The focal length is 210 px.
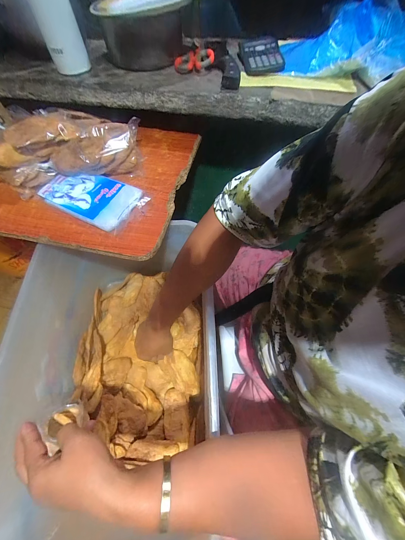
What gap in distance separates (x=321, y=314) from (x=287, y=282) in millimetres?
62

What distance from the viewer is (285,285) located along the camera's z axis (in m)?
0.306

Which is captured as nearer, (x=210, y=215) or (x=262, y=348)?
(x=210, y=215)

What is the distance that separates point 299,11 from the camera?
518 mm

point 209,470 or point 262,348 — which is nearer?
point 209,470

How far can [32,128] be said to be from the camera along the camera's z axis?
396mm

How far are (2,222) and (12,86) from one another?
1.140ft

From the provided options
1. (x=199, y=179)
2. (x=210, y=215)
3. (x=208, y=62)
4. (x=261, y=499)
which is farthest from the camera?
(x=199, y=179)

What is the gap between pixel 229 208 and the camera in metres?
0.284

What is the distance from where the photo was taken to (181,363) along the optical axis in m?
0.477

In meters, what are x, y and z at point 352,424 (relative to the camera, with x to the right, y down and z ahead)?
(0.142, 0.146, 0.203)

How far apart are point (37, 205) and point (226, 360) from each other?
530 mm

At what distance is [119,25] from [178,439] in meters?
0.796

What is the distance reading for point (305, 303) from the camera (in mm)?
269

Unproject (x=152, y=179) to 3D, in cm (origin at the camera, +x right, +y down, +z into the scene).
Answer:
(-10.2, -18.5, 43.9)

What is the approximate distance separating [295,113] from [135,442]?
0.680m

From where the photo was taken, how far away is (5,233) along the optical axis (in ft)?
1.271

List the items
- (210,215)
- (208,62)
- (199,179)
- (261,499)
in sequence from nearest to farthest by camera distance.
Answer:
(261,499), (210,215), (208,62), (199,179)

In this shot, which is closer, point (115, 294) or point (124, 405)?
point (124, 405)

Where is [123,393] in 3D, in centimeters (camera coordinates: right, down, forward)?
(-17.4, 27.1, 47.0)

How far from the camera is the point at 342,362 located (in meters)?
0.215

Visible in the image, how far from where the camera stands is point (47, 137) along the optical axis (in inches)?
15.46

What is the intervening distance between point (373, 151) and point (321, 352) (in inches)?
7.99
